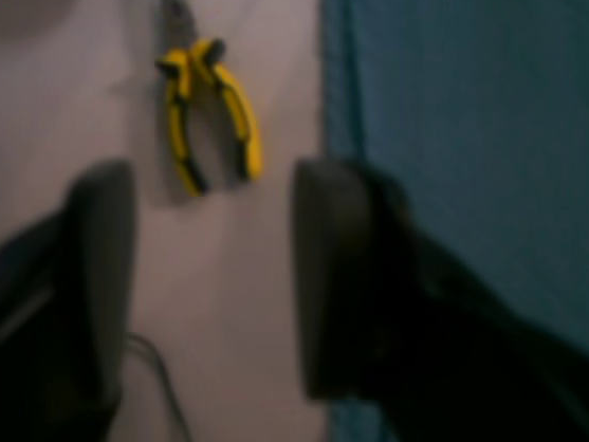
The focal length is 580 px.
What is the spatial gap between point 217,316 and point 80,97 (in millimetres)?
173

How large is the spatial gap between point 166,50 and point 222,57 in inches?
1.45

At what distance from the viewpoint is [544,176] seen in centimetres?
35.1

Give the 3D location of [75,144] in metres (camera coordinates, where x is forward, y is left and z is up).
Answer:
(0.371, 0.146, 0.051)

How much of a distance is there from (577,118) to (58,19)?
0.337 metres

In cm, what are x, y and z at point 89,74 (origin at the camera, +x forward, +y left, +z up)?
(37.8, 13.9, 9.8)

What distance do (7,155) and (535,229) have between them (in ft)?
1.102

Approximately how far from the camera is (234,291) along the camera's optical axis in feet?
1.149

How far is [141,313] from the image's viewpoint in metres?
0.351

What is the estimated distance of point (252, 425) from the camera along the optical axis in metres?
0.337

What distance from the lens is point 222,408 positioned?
0.339 meters

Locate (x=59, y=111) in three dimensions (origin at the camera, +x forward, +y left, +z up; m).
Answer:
(0.375, 0.159, 0.073)

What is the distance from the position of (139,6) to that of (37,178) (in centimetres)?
13.4

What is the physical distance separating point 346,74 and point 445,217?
0.107 meters

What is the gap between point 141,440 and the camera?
0.339 metres

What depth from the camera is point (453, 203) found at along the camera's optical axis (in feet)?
1.152

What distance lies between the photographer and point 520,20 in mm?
368

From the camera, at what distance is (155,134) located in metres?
0.369
